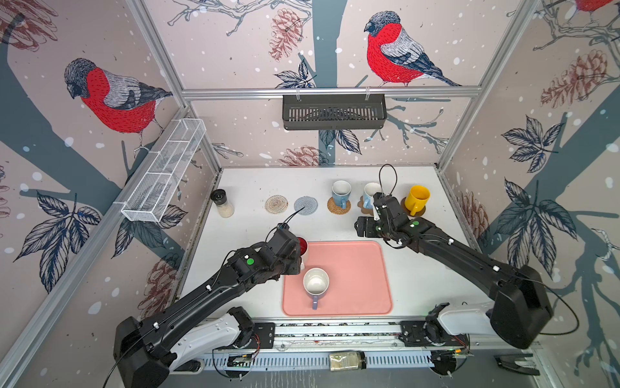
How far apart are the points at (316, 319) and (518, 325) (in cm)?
55.0
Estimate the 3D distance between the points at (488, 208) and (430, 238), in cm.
57.5
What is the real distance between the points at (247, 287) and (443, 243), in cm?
44.4
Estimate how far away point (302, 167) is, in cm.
127.6
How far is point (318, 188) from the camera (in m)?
1.15
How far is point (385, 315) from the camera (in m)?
0.78
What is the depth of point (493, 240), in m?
0.91
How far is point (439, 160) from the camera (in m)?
1.24
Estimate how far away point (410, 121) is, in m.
1.09
